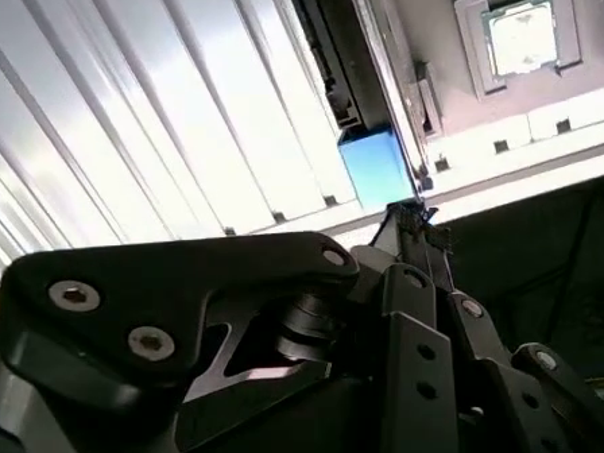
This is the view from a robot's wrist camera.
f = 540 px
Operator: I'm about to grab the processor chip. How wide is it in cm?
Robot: Around 3.6 cm
